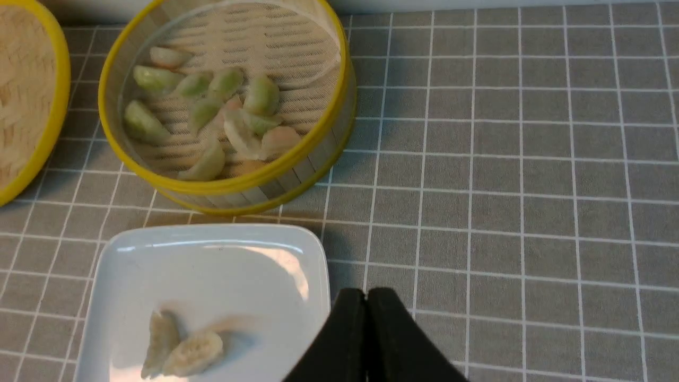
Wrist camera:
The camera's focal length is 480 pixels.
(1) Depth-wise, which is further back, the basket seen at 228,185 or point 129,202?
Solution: Point 129,202.
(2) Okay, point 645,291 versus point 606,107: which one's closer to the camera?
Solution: Point 645,291.
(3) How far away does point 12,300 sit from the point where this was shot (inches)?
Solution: 20.1in.
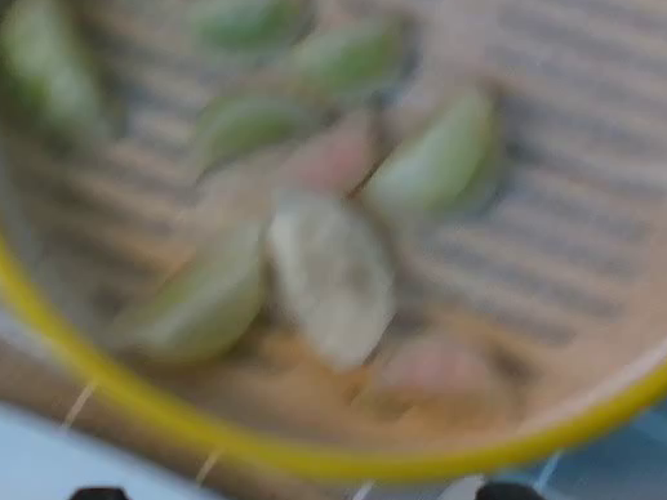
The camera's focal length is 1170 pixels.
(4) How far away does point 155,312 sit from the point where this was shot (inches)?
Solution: 14.0in.
